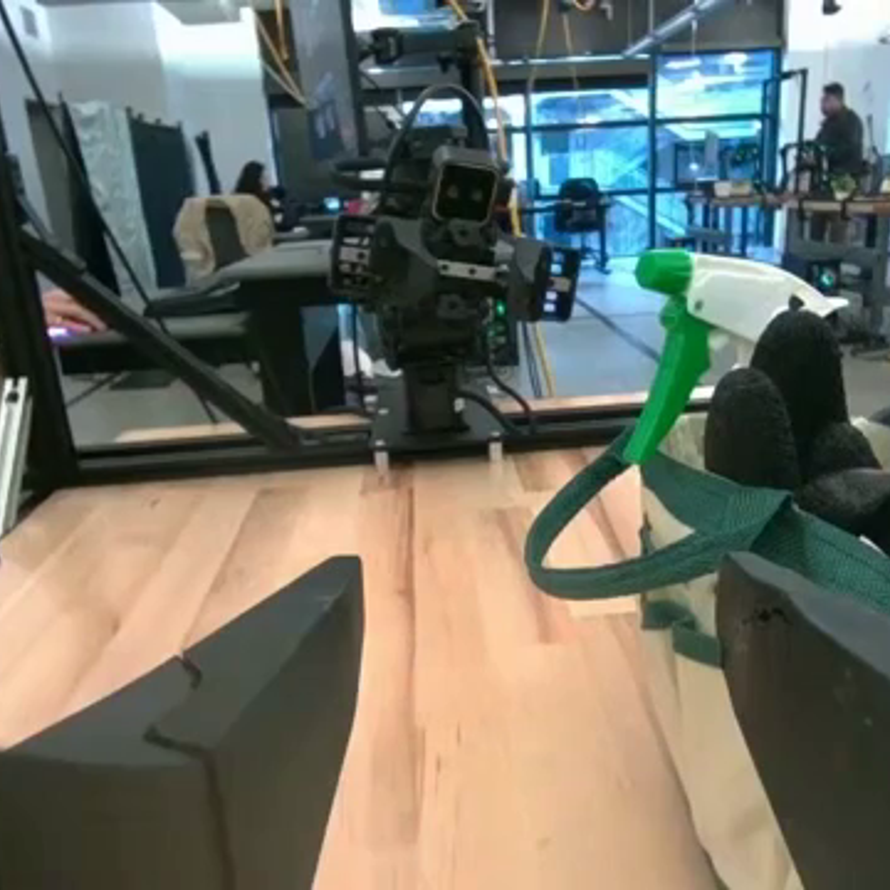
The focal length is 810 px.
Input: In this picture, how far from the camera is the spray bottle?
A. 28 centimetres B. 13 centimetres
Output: A
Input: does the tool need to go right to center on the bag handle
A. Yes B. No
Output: A
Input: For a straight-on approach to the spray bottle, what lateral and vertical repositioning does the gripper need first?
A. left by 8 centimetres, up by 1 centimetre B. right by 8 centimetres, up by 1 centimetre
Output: B
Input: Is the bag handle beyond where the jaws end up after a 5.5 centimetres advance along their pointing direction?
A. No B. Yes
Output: B
